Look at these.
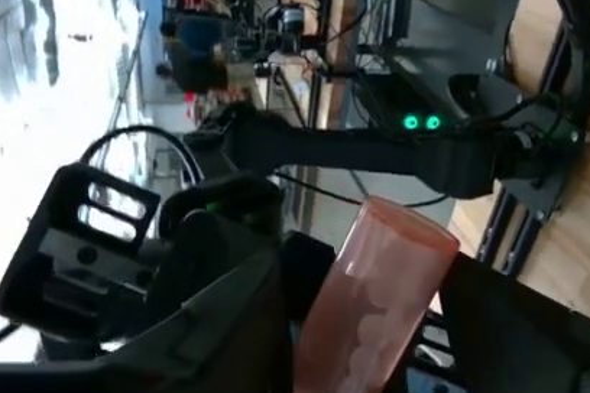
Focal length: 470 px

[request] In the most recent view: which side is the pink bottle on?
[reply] right
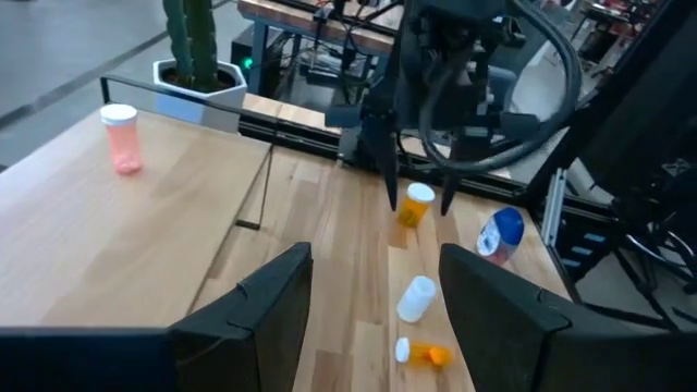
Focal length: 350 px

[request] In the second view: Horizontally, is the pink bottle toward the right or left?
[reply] left
